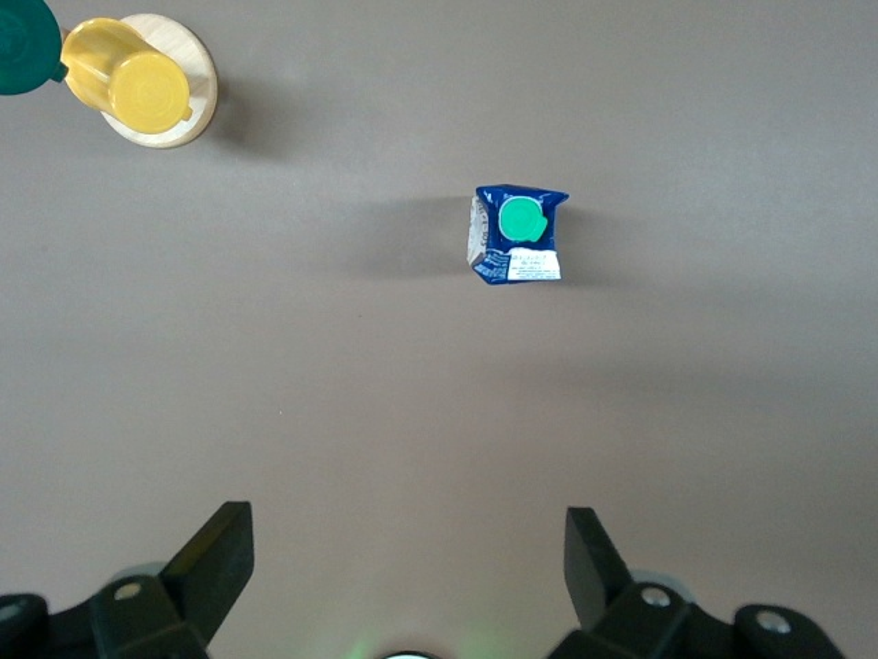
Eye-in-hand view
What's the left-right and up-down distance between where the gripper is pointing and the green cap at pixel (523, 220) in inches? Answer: Right: 2.7 inches; up: 4.9 inches
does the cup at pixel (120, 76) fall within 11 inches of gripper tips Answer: No
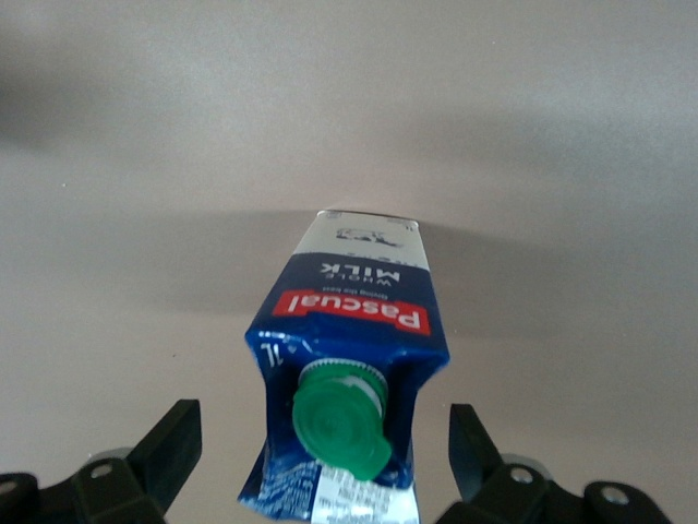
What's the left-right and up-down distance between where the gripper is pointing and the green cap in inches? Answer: Right: 0.3 inches; up: 1.0 inches
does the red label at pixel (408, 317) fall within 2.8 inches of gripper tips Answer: Yes
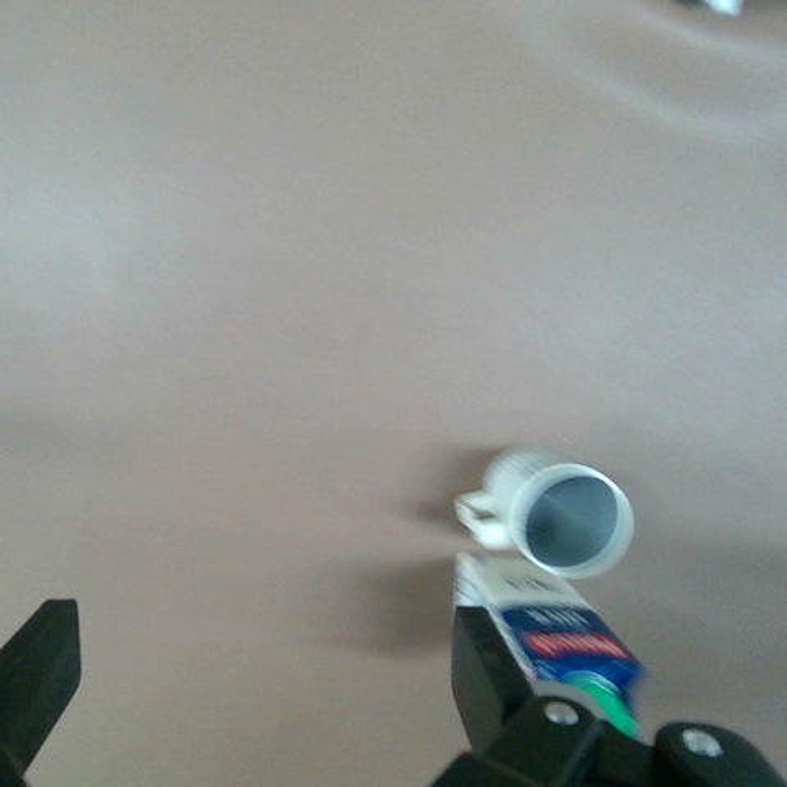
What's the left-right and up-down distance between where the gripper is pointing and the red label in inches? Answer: Right: 6.7 inches; down: 4.7 inches
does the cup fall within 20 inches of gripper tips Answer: Yes
